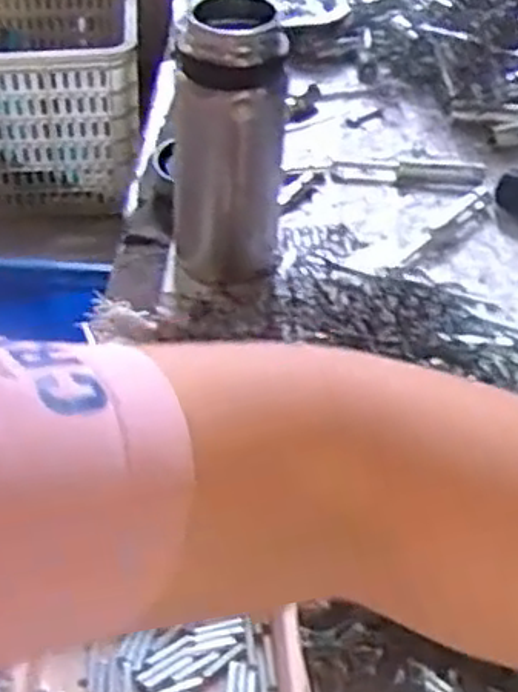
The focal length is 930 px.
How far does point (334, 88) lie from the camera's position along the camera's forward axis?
0.926 m

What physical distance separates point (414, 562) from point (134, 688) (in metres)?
0.225

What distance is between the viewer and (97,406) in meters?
0.266

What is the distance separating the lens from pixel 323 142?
85.5cm

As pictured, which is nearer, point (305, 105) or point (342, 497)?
point (342, 497)

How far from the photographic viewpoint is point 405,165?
0.837 metres

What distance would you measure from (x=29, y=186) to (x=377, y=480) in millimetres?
1478

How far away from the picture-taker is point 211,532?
31.8cm

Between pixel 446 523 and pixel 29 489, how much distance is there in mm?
143

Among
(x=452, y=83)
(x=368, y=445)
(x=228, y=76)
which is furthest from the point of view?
(x=452, y=83)

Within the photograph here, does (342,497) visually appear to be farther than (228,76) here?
No

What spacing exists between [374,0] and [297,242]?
400 mm

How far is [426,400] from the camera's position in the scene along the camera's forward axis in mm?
316

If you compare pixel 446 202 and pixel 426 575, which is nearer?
pixel 426 575

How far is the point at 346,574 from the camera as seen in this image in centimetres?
32.9

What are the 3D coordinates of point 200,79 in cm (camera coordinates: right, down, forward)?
(-3.8, -17.5, 59.8)

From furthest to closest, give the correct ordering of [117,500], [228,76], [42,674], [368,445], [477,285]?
[477,285], [228,76], [42,674], [368,445], [117,500]

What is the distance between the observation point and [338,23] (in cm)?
97.1

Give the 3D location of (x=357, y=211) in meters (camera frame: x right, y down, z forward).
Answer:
(0.084, -0.115, 0.795)

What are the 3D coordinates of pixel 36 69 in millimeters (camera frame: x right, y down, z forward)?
(-366, -453, 1476)

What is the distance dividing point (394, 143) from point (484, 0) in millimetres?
206

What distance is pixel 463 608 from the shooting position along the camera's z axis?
0.331 meters

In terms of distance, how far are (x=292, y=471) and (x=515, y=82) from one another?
2.251ft
